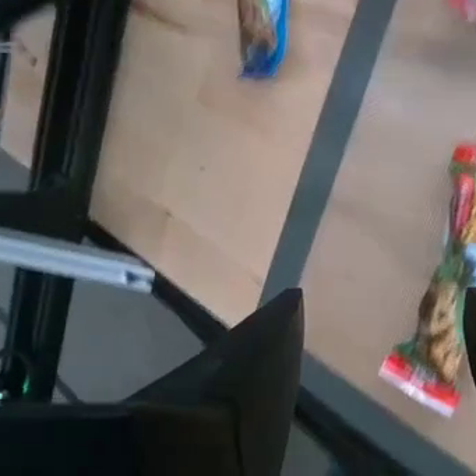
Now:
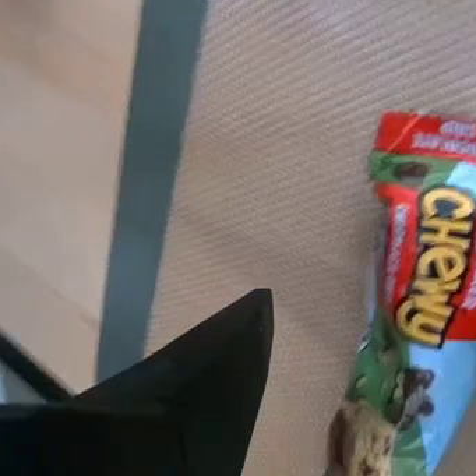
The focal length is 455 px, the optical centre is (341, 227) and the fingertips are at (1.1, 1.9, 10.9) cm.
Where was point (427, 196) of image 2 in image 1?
out of view
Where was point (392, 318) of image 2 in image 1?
[458, 237]
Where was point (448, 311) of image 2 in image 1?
out of view
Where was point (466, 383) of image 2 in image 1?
out of view
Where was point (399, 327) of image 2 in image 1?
[461, 241]
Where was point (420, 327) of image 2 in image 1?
[471, 240]
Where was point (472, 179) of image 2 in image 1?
out of view
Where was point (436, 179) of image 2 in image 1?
out of view
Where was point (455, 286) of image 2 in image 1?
out of view
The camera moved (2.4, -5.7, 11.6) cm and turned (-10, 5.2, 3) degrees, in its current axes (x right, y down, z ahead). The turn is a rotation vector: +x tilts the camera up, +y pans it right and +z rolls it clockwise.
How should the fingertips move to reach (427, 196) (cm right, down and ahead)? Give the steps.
Match in image 1: out of view, so can't triangulate
Depth: about 9.9 cm
Right of the camera = (x - centre x) * depth / focal length = (427 - 341) * 9.9 / 455 = 1.9 cm
Down from the camera = (y - centre y) * depth / focal length = (196 - 227) * 9.9 / 455 = -0.7 cm
From the fingertips = (right, down, depth) - fingertips = (1.9, -0.7, 9.9) - (1.1, 1.9, 10.9) = (0.8, -2.6, -1.0) cm
Is that point where the fingertips would close? no
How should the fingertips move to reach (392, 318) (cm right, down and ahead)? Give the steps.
Match in image 1: (458, 237)
Lens distortion: small
Without the rotation = (458, 237) rotated by (10, -5.2, -3) degrees = (414, 153)
Parallax in y = 153 - 318 = -165 px
Pixels from centre = 153 - 227 = -74 px
Depth = (focal length * move down - pixels from centre * move ahead) / parallax = (455 * (-5.7) - (-74) * 11.6) / (-165) = (-2593.5 - (-858.4)) / (-165) = -1735.1 / (-165) = 10.5 cm
Right of the camera = (x - centre x) * depth / focal length = (392 - 341) * 10.5 / 455 = 1.2 cm
Down from the camera = (y - centre y) * depth / focal length = (318 - 227) * 10.5 / 455 = 2.1 cm
From the fingertips = (right, down, depth) - fingertips = (1.2, 2.1, 10.5) - (1.1, 1.9, 10.9) = (0.1, 0.2, -0.4) cm
Is that point where the fingertips would close? yes
